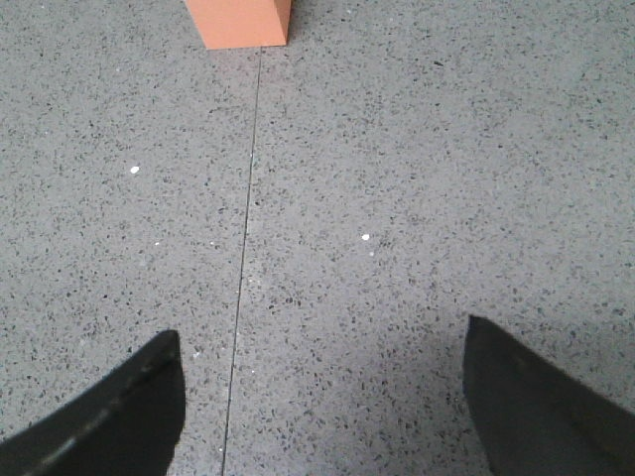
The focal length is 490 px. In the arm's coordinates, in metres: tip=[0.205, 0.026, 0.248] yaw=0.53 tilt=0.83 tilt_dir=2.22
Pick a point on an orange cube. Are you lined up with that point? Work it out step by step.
Orange cube: pixel (228, 24)
Going straight down, the gripper lands at: (364, 418)
Error right in the image ≈ -0.076 m
Error up in the image ≈ 0.256 m
Image right, in the arm's axes = (cos(yaw), sin(yaw)) = (cos(0.53), sin(0.53)) = (0.863, 0.506)
Image up, in the arm's axes = (-sin(yaw), cos(yaw)) = (-0.506, 0.863)
Move = error right × image right + error up × image up = -0.076 × (0.863, 0.506) + 0.256 × (-0.506, 0.863) = (-0.195, 0.182) m
Goal = tip + move = (0.205, 0.026) + (-0.195, 0.182) = (0.010, 0.208) m
Length of the move = √((-0.195)² + 0.182²) = 0.267 m
Lined up (within 0.02 m)? 0.267 ≥ 0.02, so no
